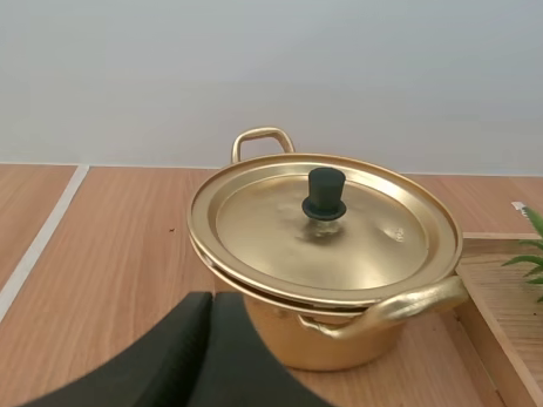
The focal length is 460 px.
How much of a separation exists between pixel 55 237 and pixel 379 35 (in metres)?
0.342

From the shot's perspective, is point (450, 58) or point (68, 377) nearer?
point (68, 377)

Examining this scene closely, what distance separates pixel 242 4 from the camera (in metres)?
0.407

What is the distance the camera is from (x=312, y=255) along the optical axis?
0.258 metres

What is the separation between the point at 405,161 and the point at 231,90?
0.205 meters

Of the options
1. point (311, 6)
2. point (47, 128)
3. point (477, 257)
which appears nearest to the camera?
point (477, 257)

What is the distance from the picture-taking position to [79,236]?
1.244ft

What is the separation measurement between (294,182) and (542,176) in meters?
0.354

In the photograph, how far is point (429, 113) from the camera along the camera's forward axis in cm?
47.8

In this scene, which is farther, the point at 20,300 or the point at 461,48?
the point at 461,48

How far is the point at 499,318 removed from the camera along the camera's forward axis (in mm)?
315

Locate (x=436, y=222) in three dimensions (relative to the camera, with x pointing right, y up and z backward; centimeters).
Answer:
(10.5, -1.2, -29.4)

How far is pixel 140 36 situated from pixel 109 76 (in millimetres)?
51

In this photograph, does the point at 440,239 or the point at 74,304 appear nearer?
the point at 440,239

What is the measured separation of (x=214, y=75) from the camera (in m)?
0.442

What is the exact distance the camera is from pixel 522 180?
1.698ft

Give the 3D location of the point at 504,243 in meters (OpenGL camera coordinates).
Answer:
(0.189, -0.032, -0.374)

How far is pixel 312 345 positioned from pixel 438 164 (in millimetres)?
327

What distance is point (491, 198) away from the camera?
1.562 ft

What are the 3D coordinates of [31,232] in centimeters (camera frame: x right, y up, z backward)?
(-20.2, -2.5, -37.8)

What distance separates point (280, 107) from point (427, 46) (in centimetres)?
15.3

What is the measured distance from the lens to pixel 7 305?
30.8 cm

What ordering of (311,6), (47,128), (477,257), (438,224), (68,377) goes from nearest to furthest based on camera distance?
(68,377) → (438,224) → (477,257) → (311,6) → (47,128)
